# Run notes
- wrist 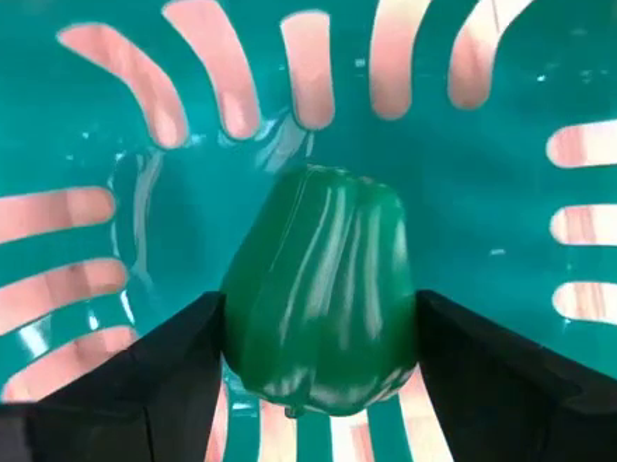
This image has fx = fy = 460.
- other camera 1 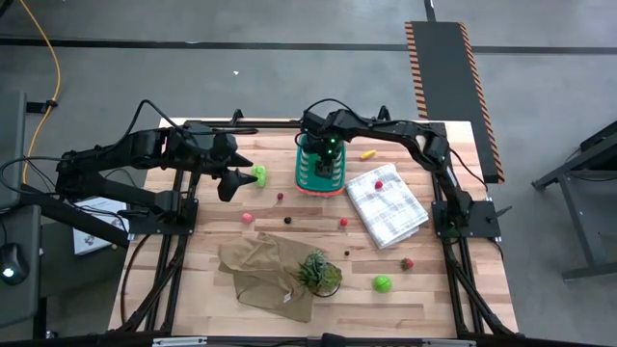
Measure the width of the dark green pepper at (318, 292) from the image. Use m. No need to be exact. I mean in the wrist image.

0.04 meters

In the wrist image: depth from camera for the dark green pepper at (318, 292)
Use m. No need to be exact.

0.09 meters

